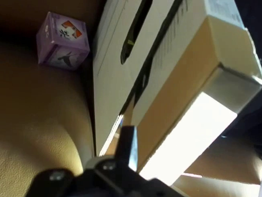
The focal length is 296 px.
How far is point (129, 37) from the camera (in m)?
0.34
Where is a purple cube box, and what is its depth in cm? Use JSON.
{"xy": [63, 41], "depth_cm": 44.6}
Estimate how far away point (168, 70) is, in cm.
21.4
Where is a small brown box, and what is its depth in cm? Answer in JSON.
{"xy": [181, 70], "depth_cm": 19.1}
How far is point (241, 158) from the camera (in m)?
0.50
